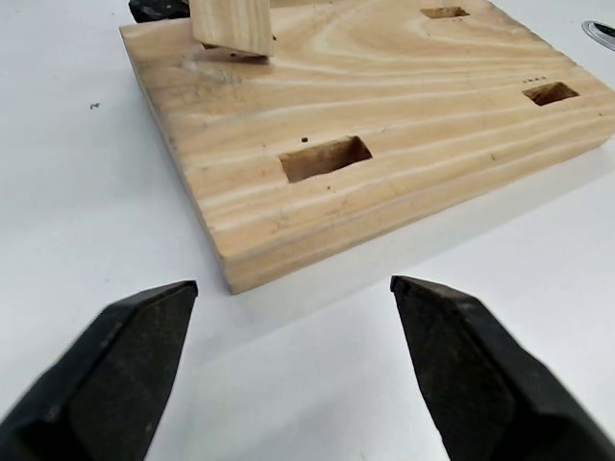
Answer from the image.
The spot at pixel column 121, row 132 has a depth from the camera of 164 mm.
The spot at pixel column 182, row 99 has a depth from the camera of 131 mm.
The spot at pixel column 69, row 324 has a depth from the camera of 115 mm.
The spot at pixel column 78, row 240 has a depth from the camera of 132 mm.
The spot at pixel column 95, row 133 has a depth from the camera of 163 mm.
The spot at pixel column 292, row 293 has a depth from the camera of 130 mm.
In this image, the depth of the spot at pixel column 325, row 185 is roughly 117 mm.
